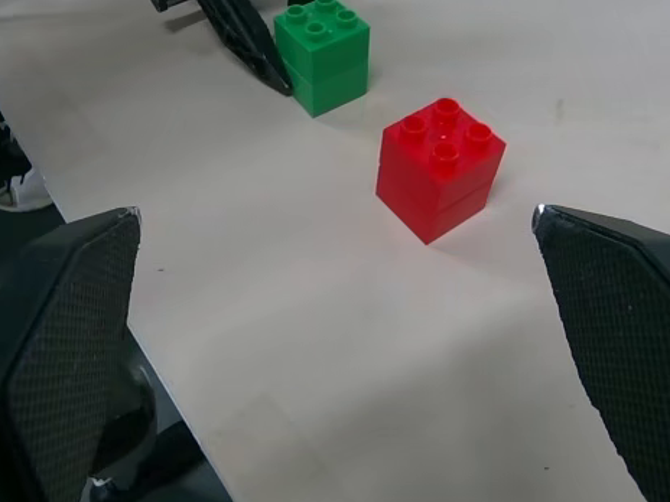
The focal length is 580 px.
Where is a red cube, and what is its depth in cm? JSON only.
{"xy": [442, 168], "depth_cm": 18.8}
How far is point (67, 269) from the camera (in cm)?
7.1
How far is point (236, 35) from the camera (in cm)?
26.8
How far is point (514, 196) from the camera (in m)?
0.221
